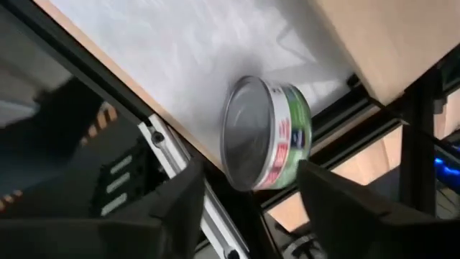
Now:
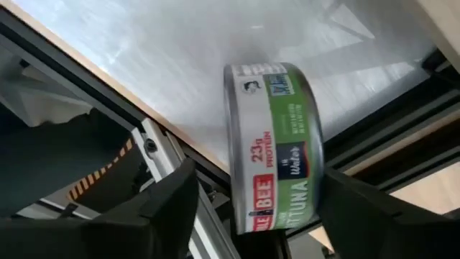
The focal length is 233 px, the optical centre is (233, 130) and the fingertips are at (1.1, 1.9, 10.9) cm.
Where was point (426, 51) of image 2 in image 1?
[348, 74]
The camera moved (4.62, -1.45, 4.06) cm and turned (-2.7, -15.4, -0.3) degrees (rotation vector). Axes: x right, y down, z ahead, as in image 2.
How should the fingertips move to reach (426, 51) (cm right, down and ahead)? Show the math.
Match in image 1: (348, 74)
Lens distortion: small
Without the rotation = (348, 74) rotated by (2.7, 15.4, 0.3) degrees = (443, 50)
Disparity in x = 443 − 426 = 17 px
Pixels from centre = 443 − 233 = 210 px
Depth = (focal length × move right − pixels from centre × move ahead) / disparity = (233 × 4.62 − 210 × 4.06) / 17 = (1076.46 − 852.6) / 17 = 223.86 / 17 = 13.2 cm
Right of the camera ≈ 11.1 cm
Down from the camera ≈ -4.5 cm
Offset = (right, down, depth) − fingertips = (11.1, -4.5, 13.2) − (1.1, 1.9, 10.9) = (10.0, -6.4, 2.3) cm
If I closed now, would that point be between the fingertips? no
